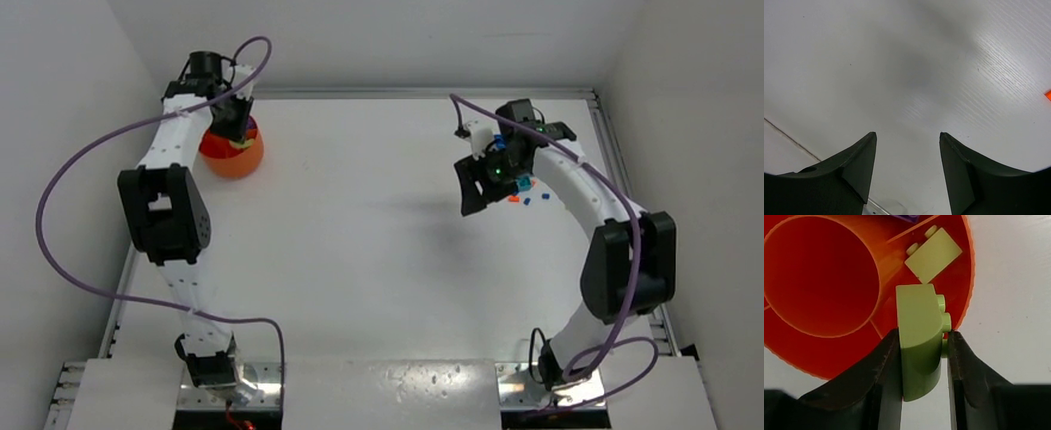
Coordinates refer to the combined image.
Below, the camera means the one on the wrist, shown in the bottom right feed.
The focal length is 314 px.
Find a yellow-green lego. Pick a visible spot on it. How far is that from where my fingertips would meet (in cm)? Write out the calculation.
Where the fingertips would meet: at (926, 336), depth ≈ 14.9 cm
Yellow-green lego: at (934, 255), depth ≈ 18.4 cm
Ahead = object depth - fingertip depth = 18.4 - 14.9 = 3.5 cm
Right of the fingertips ≈ 0.3 cm
Down from the fingertips ≈ -4.3 cm
Distance = √(ahead² + right² + down²) = √(3.5² + 0.3² + (-4.3)²) = 5.6 cm
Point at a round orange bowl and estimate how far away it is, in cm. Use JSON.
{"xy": [818, 277], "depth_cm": 19.8}
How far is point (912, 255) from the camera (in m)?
0.18
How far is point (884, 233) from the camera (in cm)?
16.6
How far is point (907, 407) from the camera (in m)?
0.31
